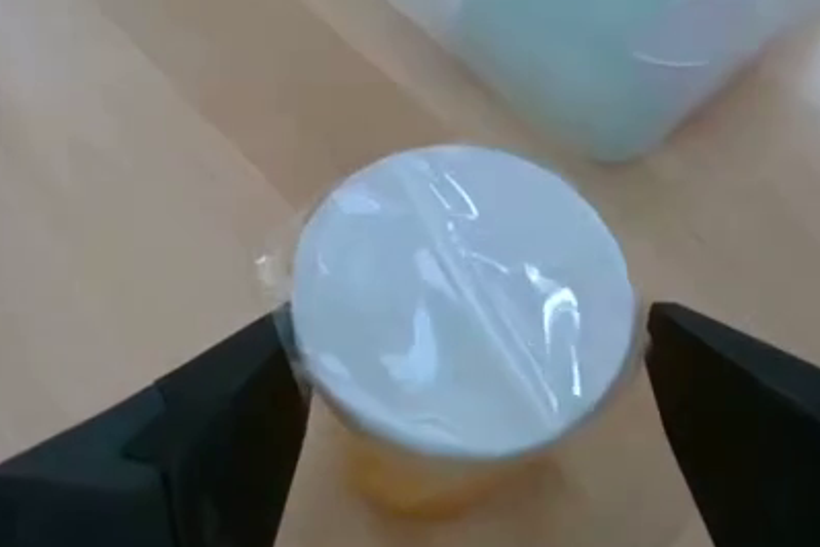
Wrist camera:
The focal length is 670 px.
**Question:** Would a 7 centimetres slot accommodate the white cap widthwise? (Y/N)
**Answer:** Y

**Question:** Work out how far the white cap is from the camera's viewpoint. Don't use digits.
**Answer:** nine centimetres

